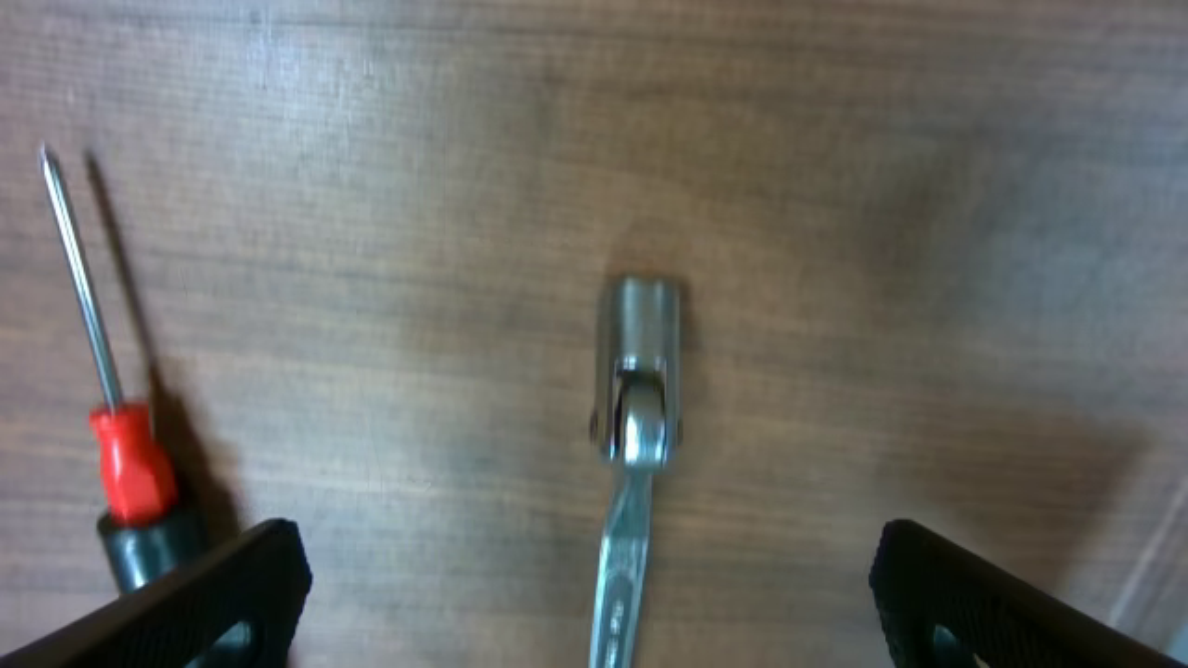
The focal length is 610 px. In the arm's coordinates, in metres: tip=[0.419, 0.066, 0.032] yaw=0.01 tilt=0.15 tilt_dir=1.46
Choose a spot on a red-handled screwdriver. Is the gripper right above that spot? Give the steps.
Red-handled screwdriver: pixel (129, 455)
Going straight down, the gripper lands at: (588, 425)
Offset right in the image ≈ -0.095 m
Offset up in the image ≈ -0.001 m
Image right, in the arm's axes = (cos(yaw), sin(yaw)) = (cos(0.01), sin(0.01)) = (1.000, 0.010)
Image up, in the arm's axes = (-sin(yaw), cos(yaw)) = (-0.010, 1.000)
Move = offset right × image right + offset up × image up = -0.095 × (1.000, 0.010) + (-0.001) × (-0.010, 1.000) = (-0.095, -0.002) m
Target = tip + move = (0.419, 0.066) + (-0.095, -0.002) = (0.324, 0.064) m
Distance to move = √((-0.095)² + (-0.002)²) = 0.095 m
Lined up (within 0.02 m)? 0.095 ≥ 0.02, so no
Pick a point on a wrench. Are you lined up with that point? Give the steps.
Wrench: pixel (639, 372)
Going straight down, the gripper lands at: (588, 425)
Offset right in the image ≈ 0.009 m
Offset up in the image ≈ 0.021 m
Image right, in the arm's axes = (cos(yaw), sin(yaw)) = (cos(0.01), sin(0.01)) = (1.000, 0.010)
Image up, in the arm's axes = (-sin(yaw), cos(yaw)) = (-0.010, 1.000)
Move = offset right × image right + offset up × image up = 0.009 × (1.000, 0.010) + 0.021 × (-0.010, 1.000) = (0.009, 0.021) m
Target = tip + move = (0.419, 0.066) + (0.009, 0.021) = (0.428, 0.087) m
Distance to move = √(0.009² + 0.021²) = 0.023 m
Lined up (within 0.02 m)? 0.023 ≥ 0.02, so no
